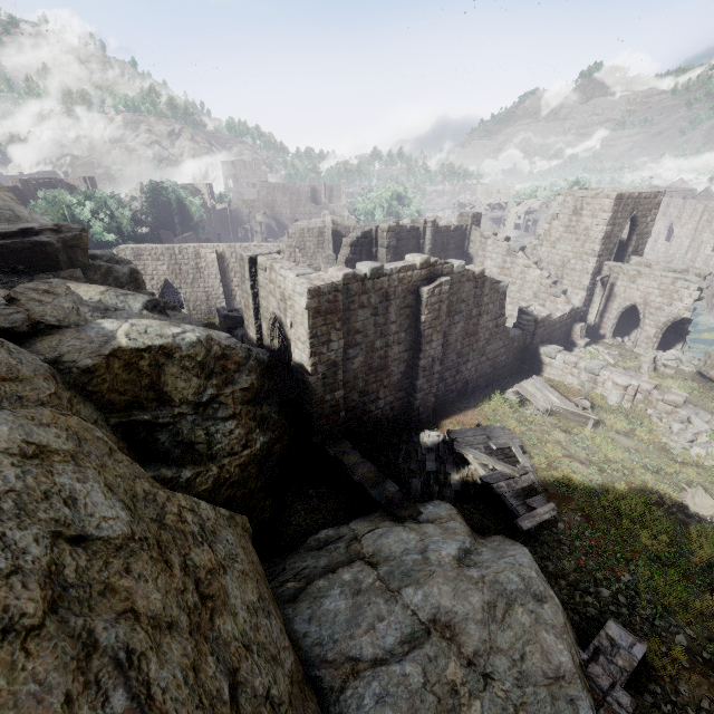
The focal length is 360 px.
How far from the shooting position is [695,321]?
39.1 metres

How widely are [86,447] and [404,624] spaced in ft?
22.5

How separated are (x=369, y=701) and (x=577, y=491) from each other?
32.3 ft

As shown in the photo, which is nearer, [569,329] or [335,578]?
[335,578]

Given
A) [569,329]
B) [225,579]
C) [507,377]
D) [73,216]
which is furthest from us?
[73,216]

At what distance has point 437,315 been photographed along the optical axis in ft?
47.2

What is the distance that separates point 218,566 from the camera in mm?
5965

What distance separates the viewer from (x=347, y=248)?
883 inches

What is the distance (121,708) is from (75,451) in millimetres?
3129

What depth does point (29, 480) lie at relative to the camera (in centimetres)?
406

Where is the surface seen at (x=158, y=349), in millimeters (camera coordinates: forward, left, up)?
(8266, 4585, 168)

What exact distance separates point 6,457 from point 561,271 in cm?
3193

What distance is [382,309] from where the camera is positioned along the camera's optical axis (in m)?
13.0

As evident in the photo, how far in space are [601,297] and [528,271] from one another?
5.73 meters

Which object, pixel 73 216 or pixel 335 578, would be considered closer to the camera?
pixel 335 578

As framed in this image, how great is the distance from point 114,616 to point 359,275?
10.1 metres

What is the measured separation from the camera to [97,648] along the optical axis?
3473mm

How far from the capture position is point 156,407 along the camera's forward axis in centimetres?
826

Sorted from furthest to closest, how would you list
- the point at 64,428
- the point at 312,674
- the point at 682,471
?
the point at 682,471 > the point at 312,674 > the point at 64,428

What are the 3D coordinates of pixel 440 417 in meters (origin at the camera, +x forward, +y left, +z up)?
(17.08, -3.98, -2.91)

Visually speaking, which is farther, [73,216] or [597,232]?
[73,216]

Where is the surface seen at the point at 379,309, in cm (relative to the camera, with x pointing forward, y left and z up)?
(1295, -83, 172)

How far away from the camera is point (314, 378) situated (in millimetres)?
11945
